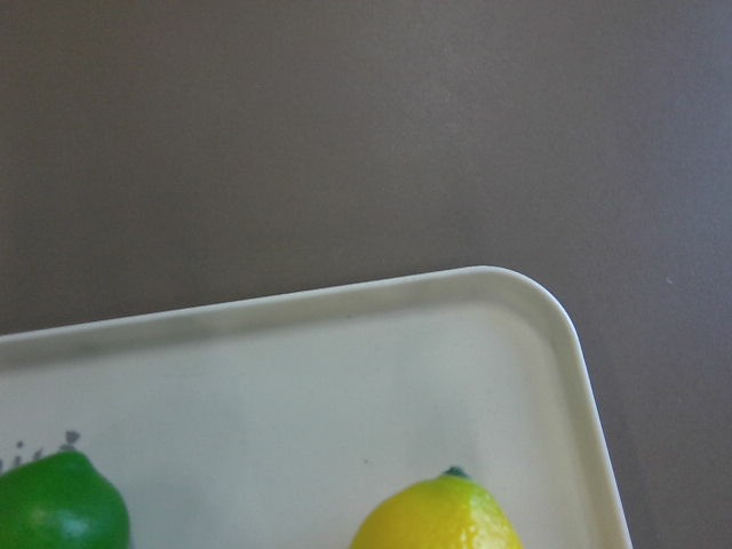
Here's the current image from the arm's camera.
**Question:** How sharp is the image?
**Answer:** Slightly soft and grainy

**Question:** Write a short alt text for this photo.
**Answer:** A green fruit and a yellow fruit on a pale tray over a grey-brown surface.

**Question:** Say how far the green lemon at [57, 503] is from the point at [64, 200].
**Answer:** 12.5 centimetres

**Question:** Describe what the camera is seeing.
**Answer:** A pale tray with a rounded corner and a raised rim rests on a plain grey-brown surface. A green, lime-like fruit sits at the lower left and a yellow, lemon-like fruit sits near the bottom right, both cut off by the edge of the photo. Some grey lettering on the tray is partly hidden behind the green fruit.

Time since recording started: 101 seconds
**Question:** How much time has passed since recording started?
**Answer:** 101 seconds have passed since recording started.

